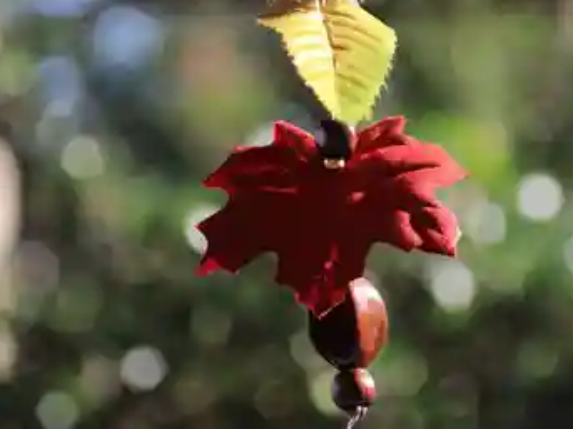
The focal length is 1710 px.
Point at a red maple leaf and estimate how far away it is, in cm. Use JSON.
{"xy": [328, 207], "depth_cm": 45.6}
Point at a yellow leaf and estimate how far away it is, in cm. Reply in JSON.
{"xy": [338, 54], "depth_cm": 43.4}
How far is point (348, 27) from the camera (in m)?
0.45
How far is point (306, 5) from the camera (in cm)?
45.5
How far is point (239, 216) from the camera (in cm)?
45.7
